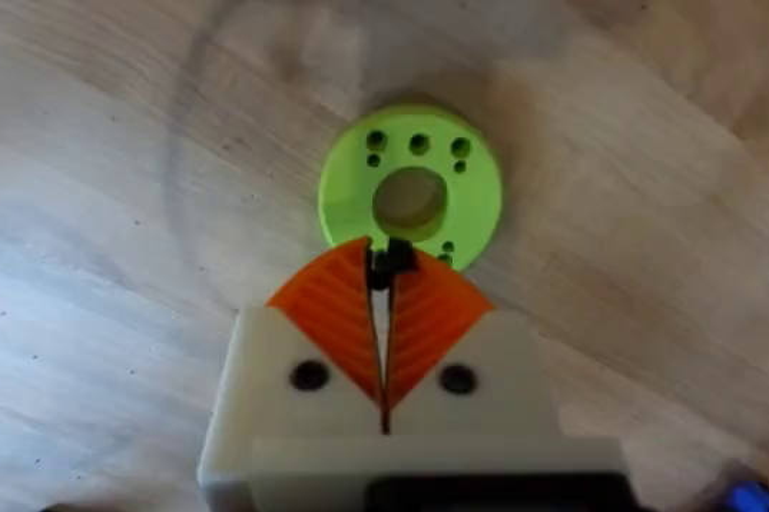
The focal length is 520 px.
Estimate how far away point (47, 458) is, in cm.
31.9
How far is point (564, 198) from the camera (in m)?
0.28
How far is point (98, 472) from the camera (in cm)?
32.4
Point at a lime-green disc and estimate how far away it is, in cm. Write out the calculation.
Position in the image: (410, 138)
Edge pixels: (324, 164), (502, 199)
Size in the image = √((502 − 324)² + (199 − 164)²) = 181 px
Actual size ≈ 8.7 cm
Depth = focal length × actual size ÷ size in the image = 520 × 8.7 ÷ 181 = 25.0 cm
